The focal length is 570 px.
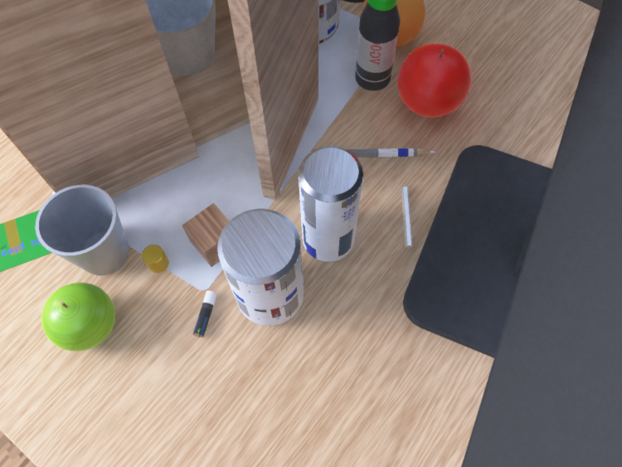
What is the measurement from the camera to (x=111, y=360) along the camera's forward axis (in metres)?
0.535

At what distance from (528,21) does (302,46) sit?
1.144 feet

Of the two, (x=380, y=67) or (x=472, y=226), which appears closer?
(x=472, y=226)

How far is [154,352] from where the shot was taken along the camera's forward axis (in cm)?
53.7

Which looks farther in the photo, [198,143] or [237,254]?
[198,143]

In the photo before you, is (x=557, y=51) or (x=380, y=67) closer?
(x=380, y=67)

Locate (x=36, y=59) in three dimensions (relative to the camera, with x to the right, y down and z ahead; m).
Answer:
(-0.204, -0.129, 0.425)

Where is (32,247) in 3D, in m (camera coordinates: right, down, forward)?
(-0.284, 0.014, 0.584)

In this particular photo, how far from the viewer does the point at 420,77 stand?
592mm

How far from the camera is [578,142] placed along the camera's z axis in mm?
440

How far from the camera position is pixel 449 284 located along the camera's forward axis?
1.809ft

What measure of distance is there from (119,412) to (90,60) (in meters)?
0.304

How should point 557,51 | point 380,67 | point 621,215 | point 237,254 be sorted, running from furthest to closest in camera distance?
1. point 557,51
2. point 380,67
3. point 237,254
4. point 621,215

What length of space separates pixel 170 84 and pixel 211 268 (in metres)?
0.181

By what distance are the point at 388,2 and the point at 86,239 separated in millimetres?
383

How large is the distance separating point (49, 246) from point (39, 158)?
79mm

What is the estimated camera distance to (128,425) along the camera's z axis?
0.509 meters

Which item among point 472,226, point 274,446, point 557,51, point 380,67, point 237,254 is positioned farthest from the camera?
point 557,51

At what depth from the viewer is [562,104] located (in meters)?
0.654

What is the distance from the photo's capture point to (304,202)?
0.481m

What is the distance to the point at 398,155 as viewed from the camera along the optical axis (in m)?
0.620

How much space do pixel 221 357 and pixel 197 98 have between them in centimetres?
29.8

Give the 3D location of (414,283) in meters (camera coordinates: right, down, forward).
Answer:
(0.100, 0.048, 0.553)
